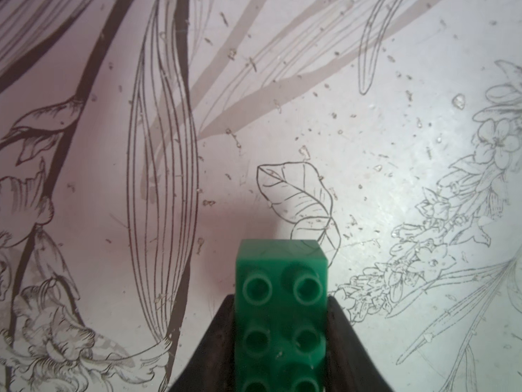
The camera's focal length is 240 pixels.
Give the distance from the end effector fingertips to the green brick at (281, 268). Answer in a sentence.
The green brick at (281, 268) lies roughly 2.4 cm from the fingertips.
